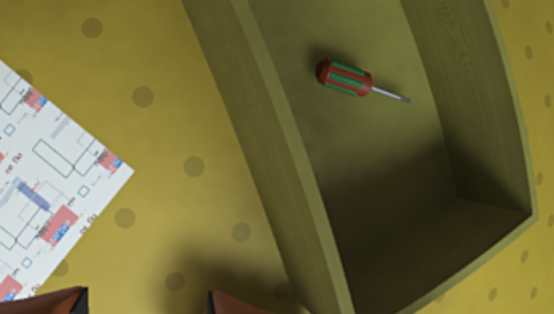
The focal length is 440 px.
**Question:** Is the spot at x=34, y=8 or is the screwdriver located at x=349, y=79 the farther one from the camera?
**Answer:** The more distant is the screwdriver located at x=349, y=79.

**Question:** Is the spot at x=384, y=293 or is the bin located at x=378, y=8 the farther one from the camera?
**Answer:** The more distant is the bin located at x=378, y=8.

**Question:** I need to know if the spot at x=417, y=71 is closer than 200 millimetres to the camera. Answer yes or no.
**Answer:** no

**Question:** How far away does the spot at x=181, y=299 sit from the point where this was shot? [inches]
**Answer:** The spot at x=181, y=299 sits about 11.2 inches away.

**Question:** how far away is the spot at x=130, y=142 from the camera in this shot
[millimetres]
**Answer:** Estimated at 266 millimetres.

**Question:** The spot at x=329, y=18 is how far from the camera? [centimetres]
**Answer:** 30.7 centimetres or so.

